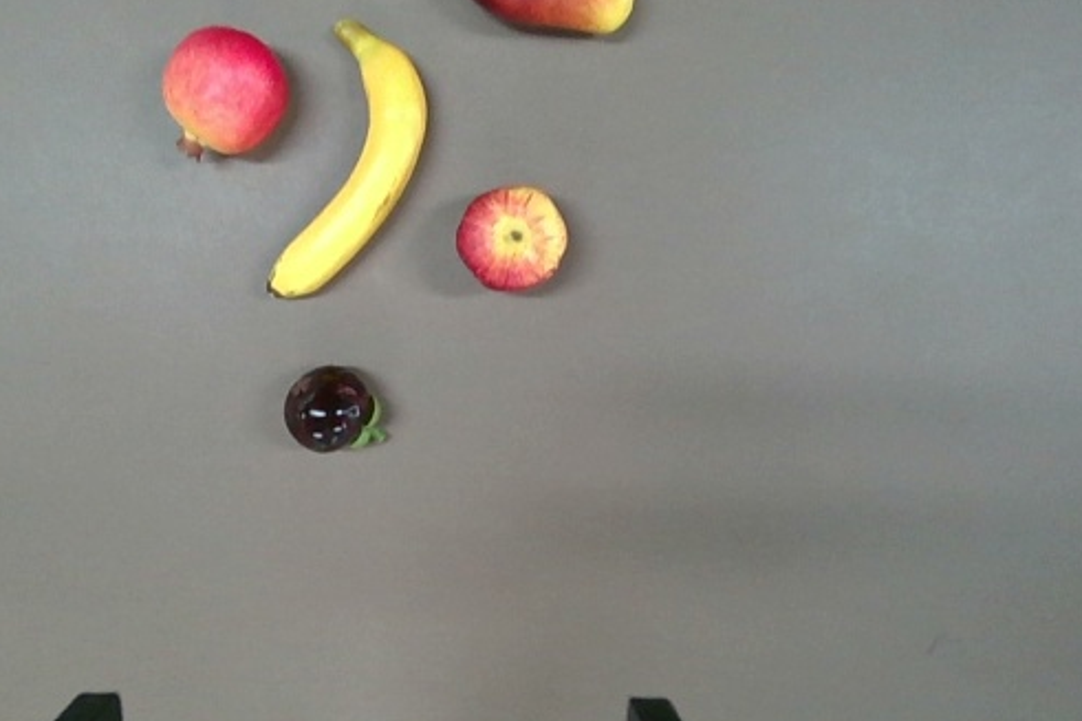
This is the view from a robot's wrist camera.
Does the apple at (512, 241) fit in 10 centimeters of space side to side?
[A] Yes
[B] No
A
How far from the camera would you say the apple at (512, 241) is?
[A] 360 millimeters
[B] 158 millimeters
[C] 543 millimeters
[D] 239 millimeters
C
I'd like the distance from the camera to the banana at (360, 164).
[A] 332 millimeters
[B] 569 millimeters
B
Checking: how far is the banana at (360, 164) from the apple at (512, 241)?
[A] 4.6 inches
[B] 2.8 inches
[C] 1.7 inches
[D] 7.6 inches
A
